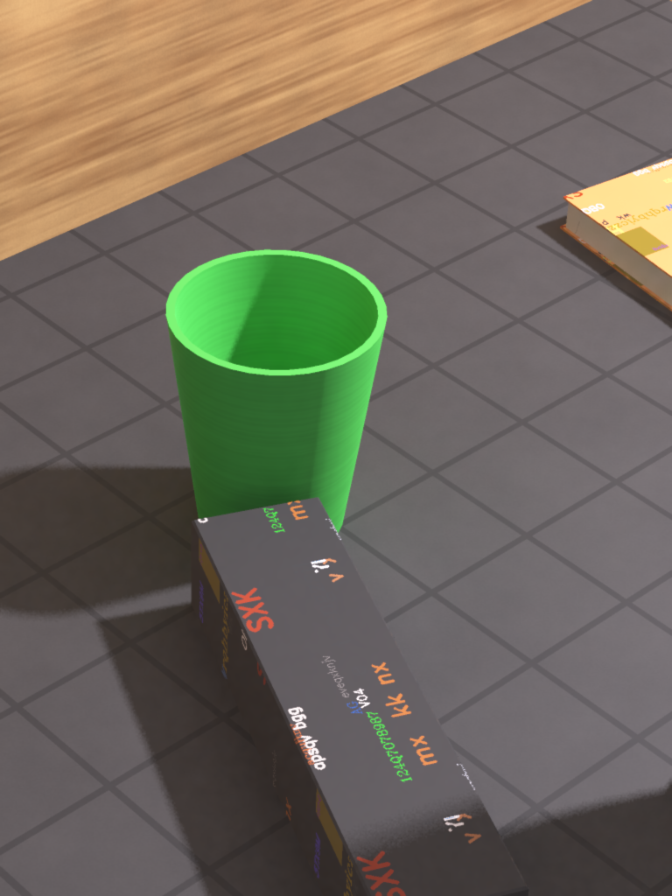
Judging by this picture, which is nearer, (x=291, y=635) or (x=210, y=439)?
(x=291, y=635)

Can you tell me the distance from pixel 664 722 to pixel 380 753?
120 millimetres

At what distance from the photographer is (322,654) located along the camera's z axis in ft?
2.685

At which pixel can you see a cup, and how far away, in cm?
(274, 412), 86.3 cm

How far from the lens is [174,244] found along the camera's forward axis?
1075 millimetres

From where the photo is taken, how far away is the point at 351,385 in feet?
2.852

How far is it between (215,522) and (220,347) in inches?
3.12

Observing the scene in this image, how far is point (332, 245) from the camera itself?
42.48 inches

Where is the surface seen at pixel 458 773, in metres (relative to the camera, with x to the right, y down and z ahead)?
(0.037, 0.099, 0.778)

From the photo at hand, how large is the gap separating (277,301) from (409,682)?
0.565ft

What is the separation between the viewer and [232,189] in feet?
3.646

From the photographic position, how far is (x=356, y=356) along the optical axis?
0.861 metres

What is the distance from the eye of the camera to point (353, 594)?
842mm

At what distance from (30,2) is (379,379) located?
0.660 feet

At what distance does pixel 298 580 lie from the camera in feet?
2.778

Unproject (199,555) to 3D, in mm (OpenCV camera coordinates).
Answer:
(-46, 36, 867)

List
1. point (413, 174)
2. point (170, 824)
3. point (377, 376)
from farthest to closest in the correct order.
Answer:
1. point (413, 174)
2. point (377, 376)
3. point (170, 824)

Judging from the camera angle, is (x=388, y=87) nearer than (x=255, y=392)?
No
